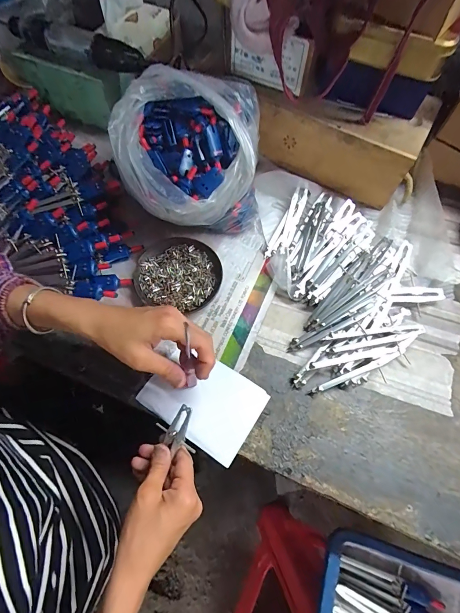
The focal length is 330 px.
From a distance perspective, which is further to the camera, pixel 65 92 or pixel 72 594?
pixel 65 92

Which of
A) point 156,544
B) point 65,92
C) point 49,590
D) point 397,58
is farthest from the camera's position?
point 65,92

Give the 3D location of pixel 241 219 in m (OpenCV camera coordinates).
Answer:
(0.017, -0.124, 0.465)

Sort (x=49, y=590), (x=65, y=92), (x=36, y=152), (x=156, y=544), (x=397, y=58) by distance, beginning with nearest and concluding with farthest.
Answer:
(x=156, y=544) → (x=49, y=590) → (x=397, y=58) → (x=36, y=152) → (x=65, y=92)

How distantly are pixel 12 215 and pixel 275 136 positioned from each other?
0.39 meters

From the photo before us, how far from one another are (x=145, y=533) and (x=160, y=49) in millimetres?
752

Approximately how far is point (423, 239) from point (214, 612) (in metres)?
0.95

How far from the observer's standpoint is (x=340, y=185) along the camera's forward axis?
0.51m

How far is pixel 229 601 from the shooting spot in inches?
31.46

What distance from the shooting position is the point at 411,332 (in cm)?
40.8

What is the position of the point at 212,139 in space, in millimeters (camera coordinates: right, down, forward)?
(-22, -207, 407)

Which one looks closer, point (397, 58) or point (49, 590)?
point (49, 590)

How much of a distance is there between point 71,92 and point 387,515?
730mm

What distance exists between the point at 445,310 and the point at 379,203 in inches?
7.30

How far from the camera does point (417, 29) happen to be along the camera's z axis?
0.35 m

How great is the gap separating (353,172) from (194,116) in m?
0.24

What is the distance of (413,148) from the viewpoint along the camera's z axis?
423 mm

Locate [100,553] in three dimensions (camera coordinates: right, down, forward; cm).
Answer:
(-15.1, 28.8, 38.2)

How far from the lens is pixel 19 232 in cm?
41.5

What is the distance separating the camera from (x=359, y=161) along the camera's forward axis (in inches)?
18.18

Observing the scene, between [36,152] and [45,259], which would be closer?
[45,259]

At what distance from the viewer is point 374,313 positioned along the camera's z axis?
1.386 feet

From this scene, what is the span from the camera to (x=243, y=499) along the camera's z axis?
2.882 feet
